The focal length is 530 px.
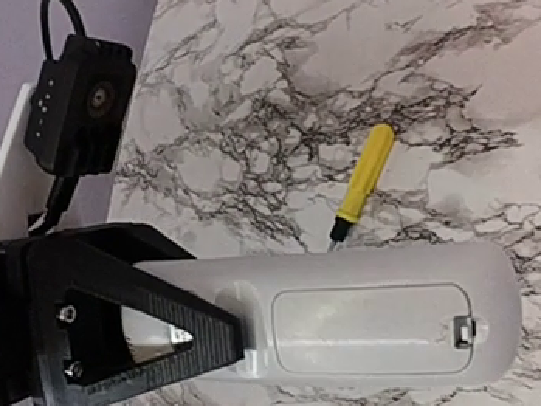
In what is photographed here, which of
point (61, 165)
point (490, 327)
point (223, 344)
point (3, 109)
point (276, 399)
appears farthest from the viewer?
point (3, 109)

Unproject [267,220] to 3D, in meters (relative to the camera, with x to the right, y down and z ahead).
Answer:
(-0.003, 0.017, 0.501)

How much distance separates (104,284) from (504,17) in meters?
0.347

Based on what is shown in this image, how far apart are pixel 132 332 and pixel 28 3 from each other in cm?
67.5

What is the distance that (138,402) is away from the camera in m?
0.597

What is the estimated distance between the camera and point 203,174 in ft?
1.919

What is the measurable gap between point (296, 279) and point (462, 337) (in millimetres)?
54

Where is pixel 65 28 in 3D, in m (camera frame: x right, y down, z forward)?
(-0.307, -0.260, 0.733)

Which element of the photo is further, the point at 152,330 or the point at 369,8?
the point at 369,8

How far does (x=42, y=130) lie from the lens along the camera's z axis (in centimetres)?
19.2

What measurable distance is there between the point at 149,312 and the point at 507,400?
260mm

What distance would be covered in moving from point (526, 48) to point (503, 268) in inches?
10.56

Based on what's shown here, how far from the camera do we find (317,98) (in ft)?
1.602

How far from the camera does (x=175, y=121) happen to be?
0.646 metres

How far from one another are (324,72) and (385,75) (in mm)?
70

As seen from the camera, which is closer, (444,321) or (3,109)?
(444,321)

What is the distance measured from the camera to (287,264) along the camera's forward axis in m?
0.173

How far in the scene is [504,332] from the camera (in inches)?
5.68

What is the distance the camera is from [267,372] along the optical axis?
17.1cm

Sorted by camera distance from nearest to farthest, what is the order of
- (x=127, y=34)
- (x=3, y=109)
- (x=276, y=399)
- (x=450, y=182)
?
(x=450, y=182) → (x=276, y=399) → (x=3, y=109) → (x=127, y=34)

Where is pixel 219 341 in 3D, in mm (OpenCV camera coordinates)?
(-17, 44, 168)

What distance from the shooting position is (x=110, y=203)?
0.723 metres

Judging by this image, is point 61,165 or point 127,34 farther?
point 127,34
